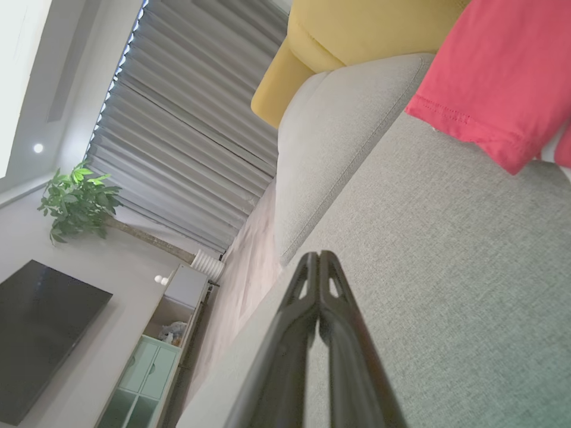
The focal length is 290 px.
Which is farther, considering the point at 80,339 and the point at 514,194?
the point at 80,339

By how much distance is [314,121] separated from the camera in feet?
3.134

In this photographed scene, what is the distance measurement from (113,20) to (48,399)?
11.106 ft

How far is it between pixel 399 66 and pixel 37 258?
3.282m

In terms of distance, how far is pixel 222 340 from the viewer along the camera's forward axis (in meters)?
1.980

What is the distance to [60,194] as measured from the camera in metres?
3.045

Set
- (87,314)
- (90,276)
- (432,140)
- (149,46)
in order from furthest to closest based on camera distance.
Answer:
(149,46), (90,276), (87,314), (432,140)

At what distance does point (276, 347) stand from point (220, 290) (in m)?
3.084

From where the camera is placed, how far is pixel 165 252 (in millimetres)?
3603

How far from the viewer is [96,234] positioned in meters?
3.290

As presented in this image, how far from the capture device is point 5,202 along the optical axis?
2.989 metres

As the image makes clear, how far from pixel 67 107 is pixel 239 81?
1859 mm

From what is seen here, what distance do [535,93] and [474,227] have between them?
0.257ft

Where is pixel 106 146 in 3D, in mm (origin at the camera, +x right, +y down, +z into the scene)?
(-2088, -785, 3704)

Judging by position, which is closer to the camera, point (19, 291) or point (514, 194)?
point (514, 194)

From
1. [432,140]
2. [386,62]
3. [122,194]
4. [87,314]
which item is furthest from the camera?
[122,194]

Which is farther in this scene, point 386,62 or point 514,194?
point 386,62

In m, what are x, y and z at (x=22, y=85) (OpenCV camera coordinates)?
(-2.202, -1.080, 2.670)

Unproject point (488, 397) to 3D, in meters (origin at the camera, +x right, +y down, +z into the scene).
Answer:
(0.093, 0.084, 0.118)

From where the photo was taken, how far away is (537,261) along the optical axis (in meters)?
0.128

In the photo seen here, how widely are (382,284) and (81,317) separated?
2.874m

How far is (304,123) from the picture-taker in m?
1.162

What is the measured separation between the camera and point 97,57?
10.839 feet
